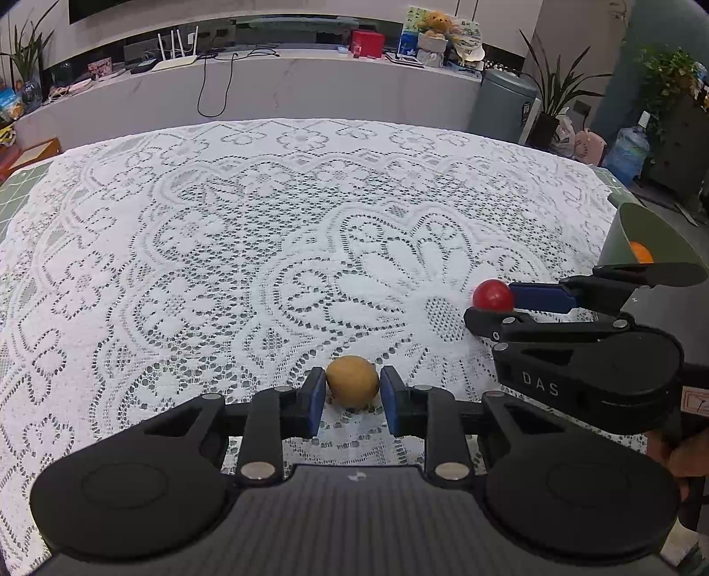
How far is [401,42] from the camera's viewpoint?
126.0 centimetres

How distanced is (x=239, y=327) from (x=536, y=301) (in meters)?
0.187

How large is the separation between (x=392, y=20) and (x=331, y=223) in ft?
5.206

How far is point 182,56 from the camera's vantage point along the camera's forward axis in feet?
3.456

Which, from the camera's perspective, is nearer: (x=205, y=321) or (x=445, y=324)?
(x=205, y=321)

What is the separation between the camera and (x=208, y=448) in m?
0.072

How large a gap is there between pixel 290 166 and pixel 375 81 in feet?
3.992

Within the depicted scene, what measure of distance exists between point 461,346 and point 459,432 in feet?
0.432

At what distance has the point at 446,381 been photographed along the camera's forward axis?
0.606 feet

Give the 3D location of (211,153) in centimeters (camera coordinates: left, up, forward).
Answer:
(16.0, 15.6, 31.5)

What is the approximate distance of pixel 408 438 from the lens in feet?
0.531

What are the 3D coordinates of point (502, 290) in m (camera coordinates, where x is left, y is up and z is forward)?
(-0.096, 0.003, 0.203)

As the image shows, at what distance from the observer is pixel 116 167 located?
0.292m

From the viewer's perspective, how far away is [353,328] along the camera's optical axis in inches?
7.84

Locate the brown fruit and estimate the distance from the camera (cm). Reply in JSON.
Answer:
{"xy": [352, 379], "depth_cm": 14.9}

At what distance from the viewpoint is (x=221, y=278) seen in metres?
0.213

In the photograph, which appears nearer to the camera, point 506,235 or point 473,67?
point 506,235
